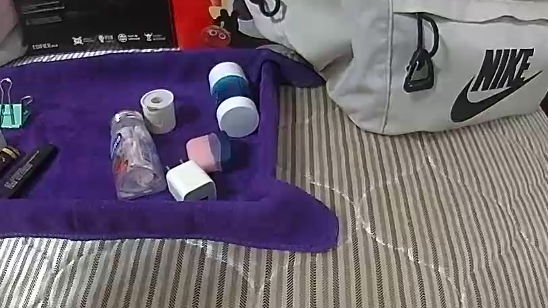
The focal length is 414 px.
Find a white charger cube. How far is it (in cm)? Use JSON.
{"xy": [191, 181], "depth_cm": 30.1}
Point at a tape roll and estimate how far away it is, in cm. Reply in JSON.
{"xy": [159, 109], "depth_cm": 35.1}
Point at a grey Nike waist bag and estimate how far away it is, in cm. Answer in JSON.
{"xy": [418, 27], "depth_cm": 27.8}
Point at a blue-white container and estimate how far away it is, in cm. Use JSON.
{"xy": [233, 99], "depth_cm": 34.5}
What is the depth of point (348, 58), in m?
0.335
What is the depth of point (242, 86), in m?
0.361
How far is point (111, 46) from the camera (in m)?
0.483
